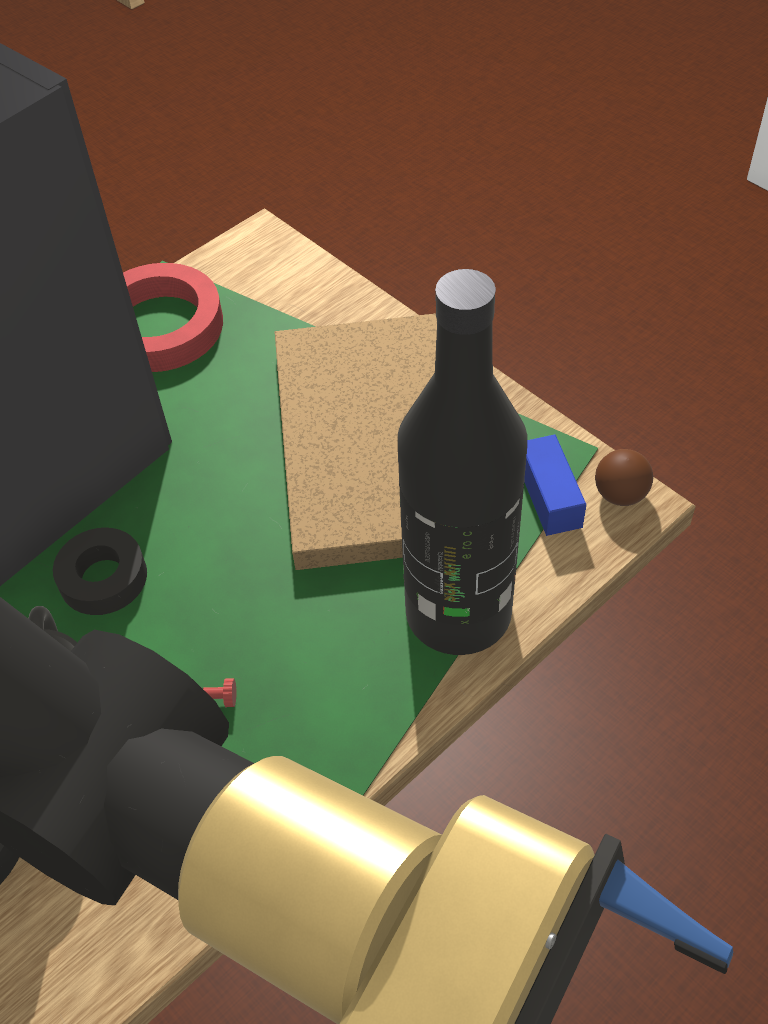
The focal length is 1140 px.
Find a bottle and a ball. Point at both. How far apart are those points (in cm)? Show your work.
Bottle: at (461, 481), depth ≈ 63.9 cm
Ball: at (624, 477), depth ≈ 83.2 cm
Offset across the image ≈ 13.3 cm
Depth offset = 83.2 - 63.9 = 19.3 cm
Total distance = √(offset across the image² + depth offset²) = √(13.3² + 19.3²) = 23.4 cm
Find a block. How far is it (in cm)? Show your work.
Pixel: (553, 486)
Opposite edges: (533, 439), (570, 530)
Apparent span = √((570 - 533)² + (530 - 439)²) = 98 px
Physical span ≈ 7.5 cm
Distance from the camera = focal length × physical span / apparent span = 1140 × 7.5 / 98 = 87.2 cm
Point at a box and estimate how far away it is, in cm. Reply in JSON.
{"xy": [349, 433], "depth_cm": 88.5}
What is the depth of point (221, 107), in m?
2.71
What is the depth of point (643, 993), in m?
1.48
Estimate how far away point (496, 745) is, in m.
1.69
